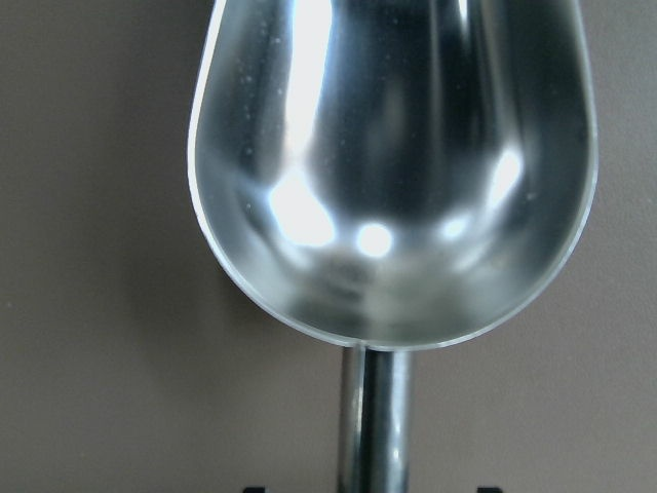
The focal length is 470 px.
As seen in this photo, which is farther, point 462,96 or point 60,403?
point 60,403

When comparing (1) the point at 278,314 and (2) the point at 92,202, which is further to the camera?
(2) the point at 92,202

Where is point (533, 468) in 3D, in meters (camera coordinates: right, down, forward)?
(0.072, 0.079, 0.167)

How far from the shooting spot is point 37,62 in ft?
0.50

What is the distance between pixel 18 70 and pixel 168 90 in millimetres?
50

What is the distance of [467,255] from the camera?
5.37 inches

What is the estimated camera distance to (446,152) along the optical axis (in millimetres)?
143

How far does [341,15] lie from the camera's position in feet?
0.46

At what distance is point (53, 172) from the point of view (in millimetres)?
158

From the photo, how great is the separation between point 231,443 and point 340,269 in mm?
81

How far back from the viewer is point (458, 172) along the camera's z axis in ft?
0.47

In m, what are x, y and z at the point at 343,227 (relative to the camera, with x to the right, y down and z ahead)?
(0.004, -0.005, 0.142)

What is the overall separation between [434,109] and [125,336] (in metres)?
0.13

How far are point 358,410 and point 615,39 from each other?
136mm

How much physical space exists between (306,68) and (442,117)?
1.71 inches

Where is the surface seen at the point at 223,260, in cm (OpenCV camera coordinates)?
(-2.7, 0.4, 11.8)

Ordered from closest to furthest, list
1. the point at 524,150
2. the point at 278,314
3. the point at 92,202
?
the point at 278,314 < the point at 524,150 < the point at 92,202

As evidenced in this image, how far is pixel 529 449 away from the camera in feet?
0.55

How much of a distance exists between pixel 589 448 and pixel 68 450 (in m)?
0.19

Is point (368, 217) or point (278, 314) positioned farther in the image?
point (368, 217)

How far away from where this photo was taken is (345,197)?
14.4cm

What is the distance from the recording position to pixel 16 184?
0.16 meters

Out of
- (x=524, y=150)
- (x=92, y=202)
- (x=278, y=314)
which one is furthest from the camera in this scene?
(x=92, y=202)
